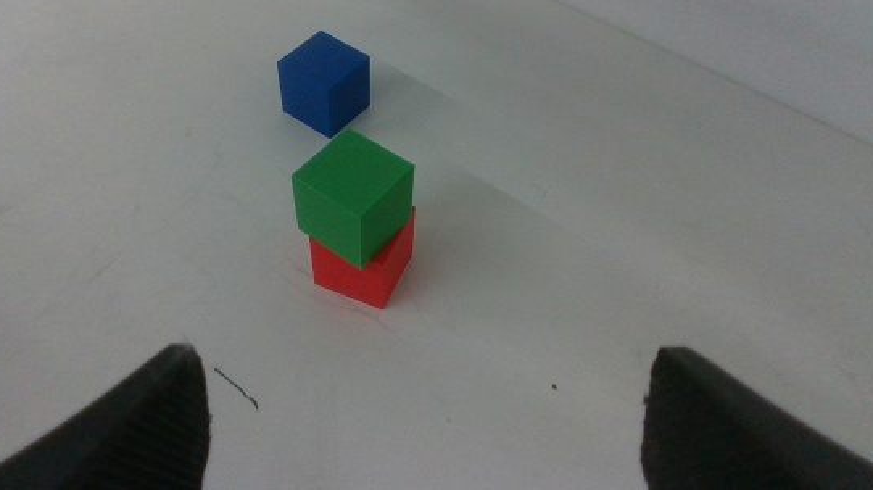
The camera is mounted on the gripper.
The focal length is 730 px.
Q1. I need to know whether the green cube @ column 353, row 182 is less than 0.17 m from the hand's fingertips.
A1. No

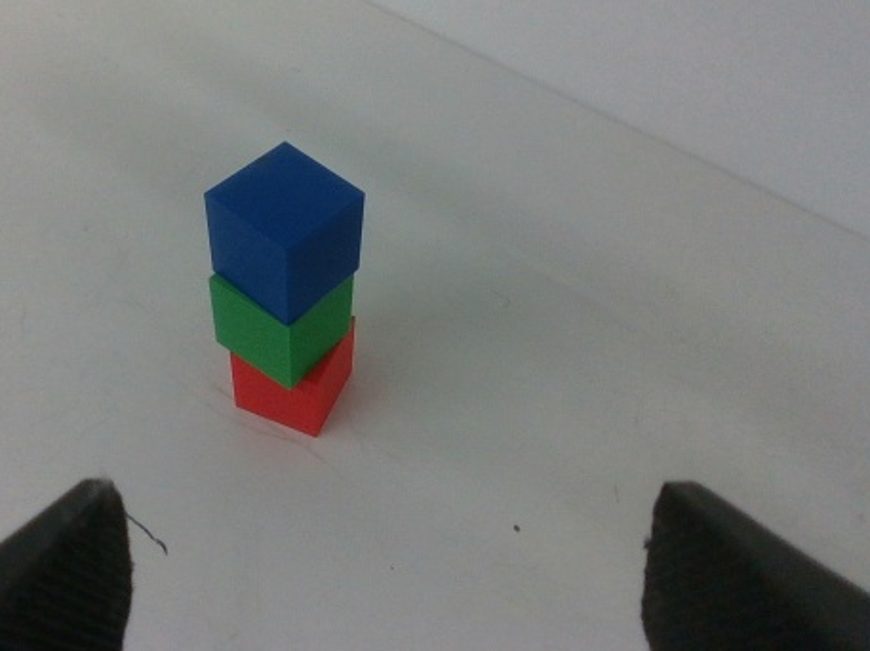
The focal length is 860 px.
Q2. I need to know whether the blue cube @ column 284, row 210 is less than 0.1 m from the hand's fingertips.
A2. No

